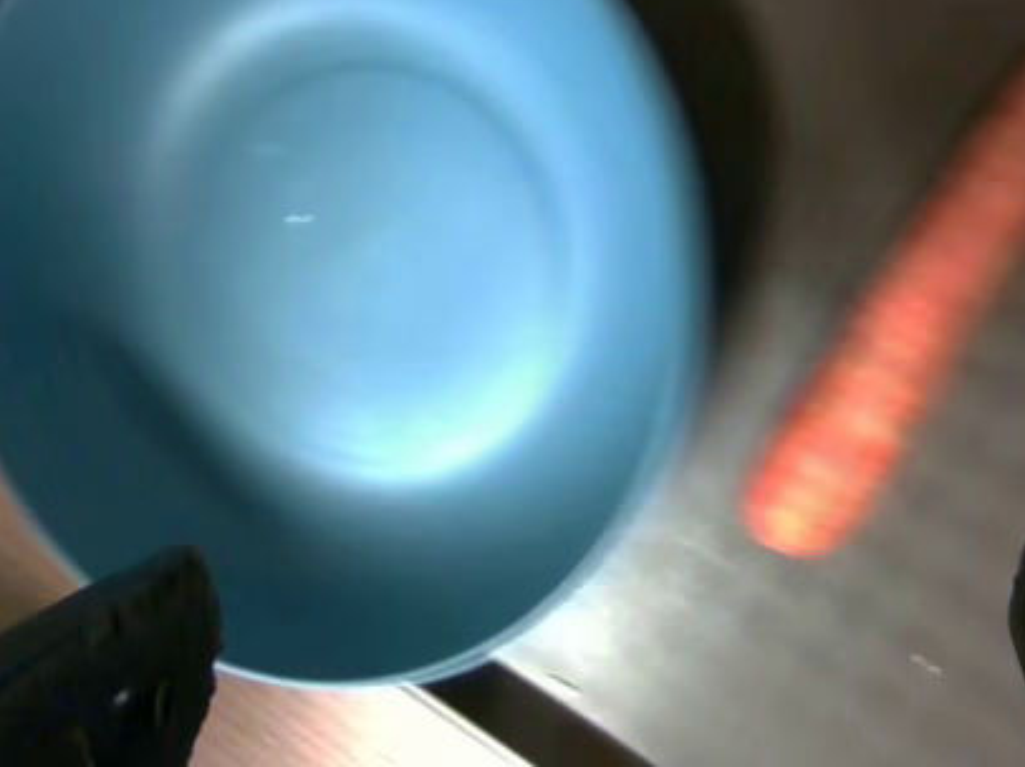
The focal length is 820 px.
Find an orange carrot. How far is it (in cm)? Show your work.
Location: (836, 450)
Endpoints: (884, 272), (973, 325)
Apparent span = √((973 - 884)² + (325 - 272)²) = 104 px
True span ≈ 2.3 cm
Depth = focal length × true span / apparent span = 820 × 2.3 / 104 = 18.1 cm
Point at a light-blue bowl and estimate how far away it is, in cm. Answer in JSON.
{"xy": [319, 276], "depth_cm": 24.1}
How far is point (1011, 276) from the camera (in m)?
0.202
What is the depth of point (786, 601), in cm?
22.3
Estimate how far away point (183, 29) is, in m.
0.219
